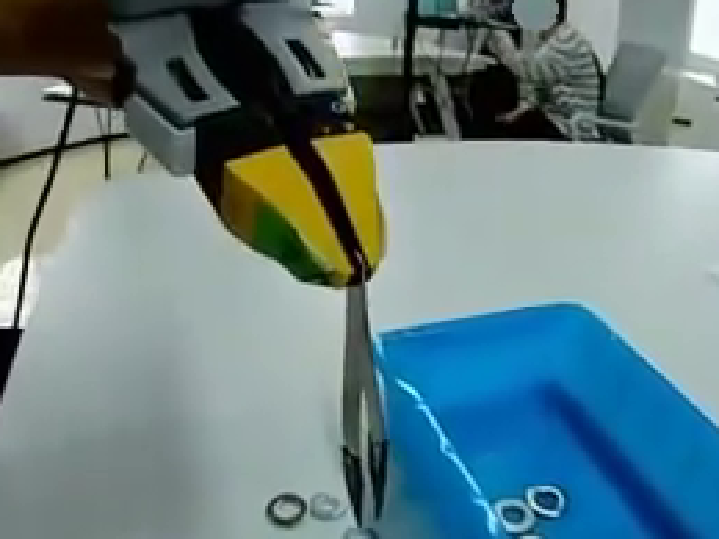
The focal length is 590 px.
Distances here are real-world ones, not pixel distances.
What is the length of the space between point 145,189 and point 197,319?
1.127 feet

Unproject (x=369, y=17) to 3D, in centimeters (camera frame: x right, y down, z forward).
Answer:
(3.1, -189.2, 409.7)

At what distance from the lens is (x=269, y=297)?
41.8cm

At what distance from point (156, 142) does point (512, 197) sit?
1.661 ft

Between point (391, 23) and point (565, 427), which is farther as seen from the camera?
point (391, 23)

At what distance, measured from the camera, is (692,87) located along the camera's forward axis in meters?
2.964

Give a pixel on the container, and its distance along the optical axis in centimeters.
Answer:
(640, 429), 25.0 centimeters

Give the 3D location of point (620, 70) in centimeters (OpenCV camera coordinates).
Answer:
(102.5, -86.0, 213.7)

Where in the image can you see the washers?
(327, 507)

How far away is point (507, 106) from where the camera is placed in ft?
7.905

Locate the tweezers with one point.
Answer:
[358, 404]

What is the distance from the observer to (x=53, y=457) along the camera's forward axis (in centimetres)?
27.0

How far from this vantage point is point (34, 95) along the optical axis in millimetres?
3752

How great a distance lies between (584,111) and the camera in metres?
2.170

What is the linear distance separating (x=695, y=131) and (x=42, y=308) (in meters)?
3.455

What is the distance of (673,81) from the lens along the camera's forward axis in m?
3.470

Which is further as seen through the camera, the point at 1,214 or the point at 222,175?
the point at 1,214

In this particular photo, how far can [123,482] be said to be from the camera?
256 mm

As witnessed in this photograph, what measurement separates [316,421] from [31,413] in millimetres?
175

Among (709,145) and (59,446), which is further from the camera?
(709,145)
